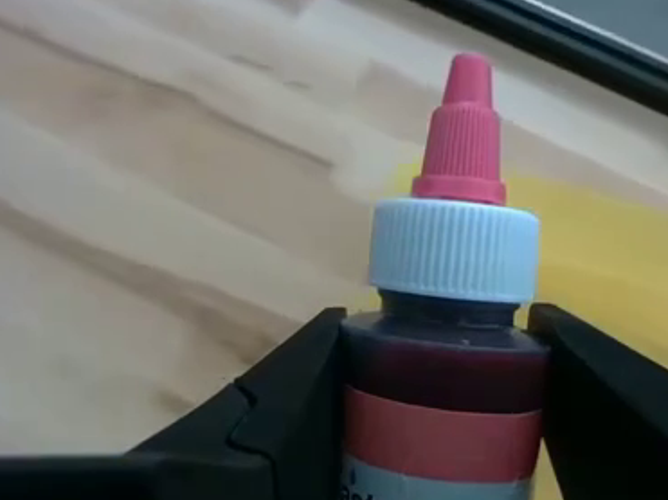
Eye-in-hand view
- estimated depth of the point at 103,247: 320 mm
- nearer to lens (the point at 546,26 / the point at 492,376): The point at 492,376
- the point at 103,247–the point at 103,223 distance: 13 mm
